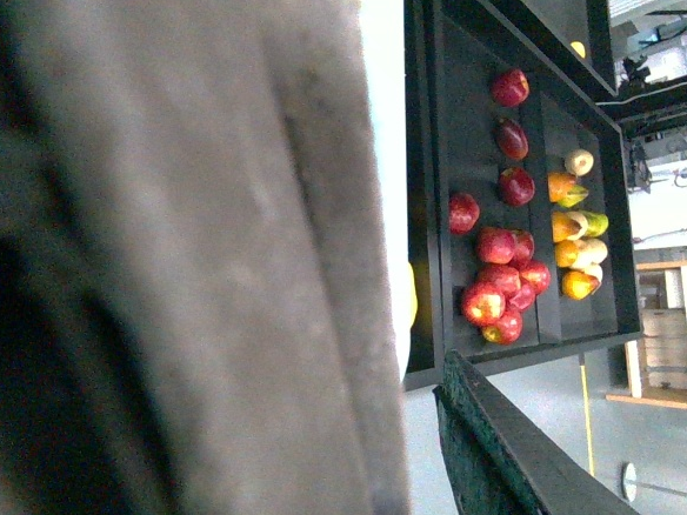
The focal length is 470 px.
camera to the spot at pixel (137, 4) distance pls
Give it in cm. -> 8.9 centimetres or so.
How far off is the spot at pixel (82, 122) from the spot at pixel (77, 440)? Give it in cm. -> Roughly 6.2 centimetres.
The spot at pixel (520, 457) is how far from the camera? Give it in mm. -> Looks like 67 millimetres.
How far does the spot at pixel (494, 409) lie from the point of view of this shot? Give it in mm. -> Its depth is about 77 millimetres.
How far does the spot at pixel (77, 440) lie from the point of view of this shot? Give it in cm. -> The spot at pixel (77, 440) sits about 9.3 centimetres away.
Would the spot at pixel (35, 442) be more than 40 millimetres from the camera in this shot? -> Yes
